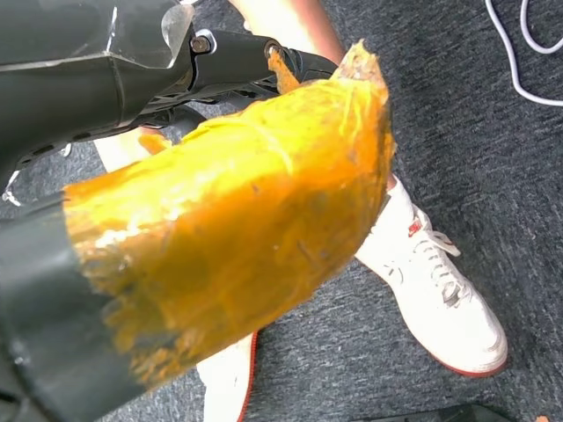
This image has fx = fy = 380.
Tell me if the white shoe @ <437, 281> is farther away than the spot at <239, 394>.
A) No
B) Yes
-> A) No
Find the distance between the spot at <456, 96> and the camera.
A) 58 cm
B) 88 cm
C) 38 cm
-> A) 58 cm
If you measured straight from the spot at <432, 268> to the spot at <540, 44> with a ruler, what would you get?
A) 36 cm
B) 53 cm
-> A) 36 cm
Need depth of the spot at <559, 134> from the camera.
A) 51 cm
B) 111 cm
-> A) 51 cm
